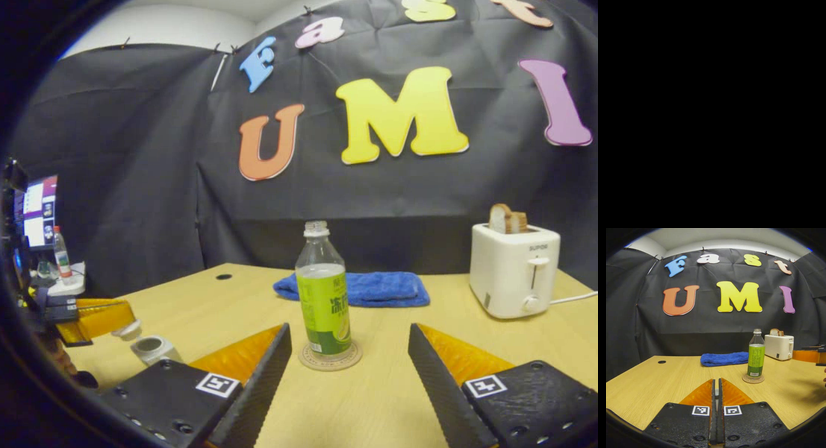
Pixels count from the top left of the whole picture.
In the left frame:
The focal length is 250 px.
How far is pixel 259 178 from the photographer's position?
87.4cm

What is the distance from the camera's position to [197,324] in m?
0.438

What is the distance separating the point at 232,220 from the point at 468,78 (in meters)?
1.000

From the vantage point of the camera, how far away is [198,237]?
3.718 feet

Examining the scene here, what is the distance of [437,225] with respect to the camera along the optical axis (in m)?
0.513

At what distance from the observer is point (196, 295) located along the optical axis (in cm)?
61.2

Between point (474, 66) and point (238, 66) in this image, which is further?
point (238, 66)

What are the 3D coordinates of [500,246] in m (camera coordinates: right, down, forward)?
(0.298, 0.040, 0.265)

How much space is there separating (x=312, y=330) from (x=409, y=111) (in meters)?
0.630

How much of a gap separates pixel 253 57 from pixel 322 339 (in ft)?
4.830

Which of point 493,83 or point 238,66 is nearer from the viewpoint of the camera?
point 493,83

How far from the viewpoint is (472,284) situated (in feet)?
1.315

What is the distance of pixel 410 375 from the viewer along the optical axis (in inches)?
8.44

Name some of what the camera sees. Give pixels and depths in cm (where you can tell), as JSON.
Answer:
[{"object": "toaster", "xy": [514, 270], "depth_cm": 24.1}, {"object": "water bottle", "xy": [324, 299]}, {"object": "coaster", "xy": [329, 357], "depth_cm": 27.1}]

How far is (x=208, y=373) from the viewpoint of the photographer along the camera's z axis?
7.6 cm

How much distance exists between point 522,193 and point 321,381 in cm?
58.8

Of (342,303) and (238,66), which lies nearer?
(342,303)

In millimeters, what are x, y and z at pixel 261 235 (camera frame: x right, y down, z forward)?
(-142, 46, 877)
